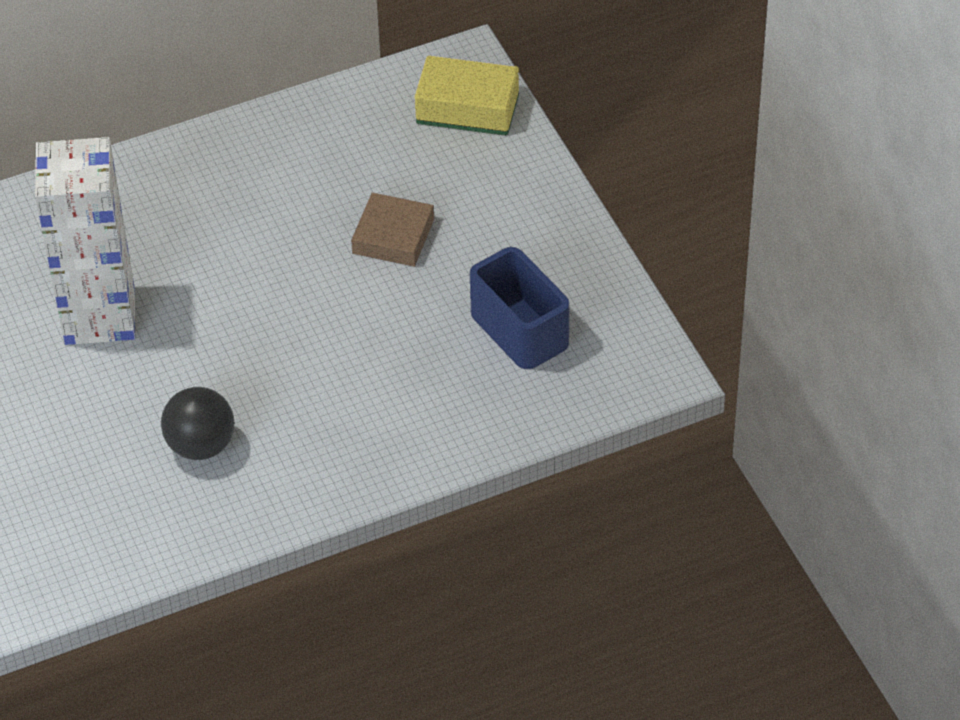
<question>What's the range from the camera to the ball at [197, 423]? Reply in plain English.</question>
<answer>Approximately 8.6 feet.</answer>
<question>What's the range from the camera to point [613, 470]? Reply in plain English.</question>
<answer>Approximately 12.5 feet.</answer>
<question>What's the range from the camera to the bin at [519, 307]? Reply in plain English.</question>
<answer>Approximately 9.1 feet.</answer>
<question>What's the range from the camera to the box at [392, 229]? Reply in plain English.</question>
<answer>Approximately 9.2 feet.</answer>
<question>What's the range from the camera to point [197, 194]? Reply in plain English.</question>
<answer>Approximately 9.4 feet.</answer>
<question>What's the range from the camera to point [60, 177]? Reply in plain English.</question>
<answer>Approximately 8.5 feet.</answer>
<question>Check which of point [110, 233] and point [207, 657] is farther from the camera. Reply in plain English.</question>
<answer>Point [207, 657], by depth.</answer>
